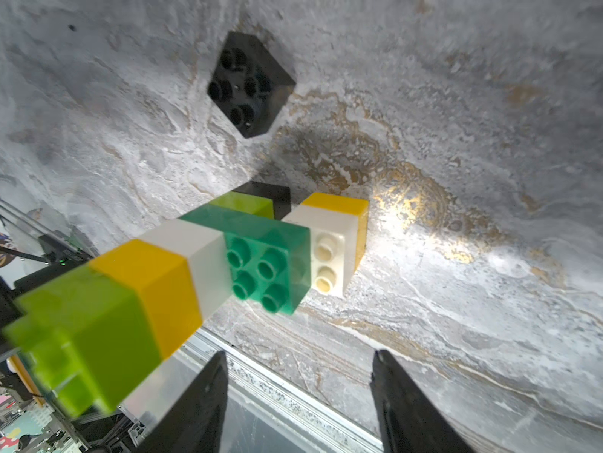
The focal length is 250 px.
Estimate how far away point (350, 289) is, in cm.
16.1
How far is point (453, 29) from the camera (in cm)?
9.4
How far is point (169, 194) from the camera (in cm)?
21.1
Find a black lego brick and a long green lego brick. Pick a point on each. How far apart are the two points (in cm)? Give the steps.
Black lego brick: pixel (250, 88), depth: about 12.0 cm
Long green lego brick: pixel (268, 246), depth: about 9.9 cm
Gap in the image plane: about 6.8 cm
Depth gap = 12.0 - 9.9 = 2.1 cm
Straight-line distance = sqrt(gap in the image plane^2 + depth gap^2) = sqrt(6.8^2 + 2.1^2) = 7.1 cm
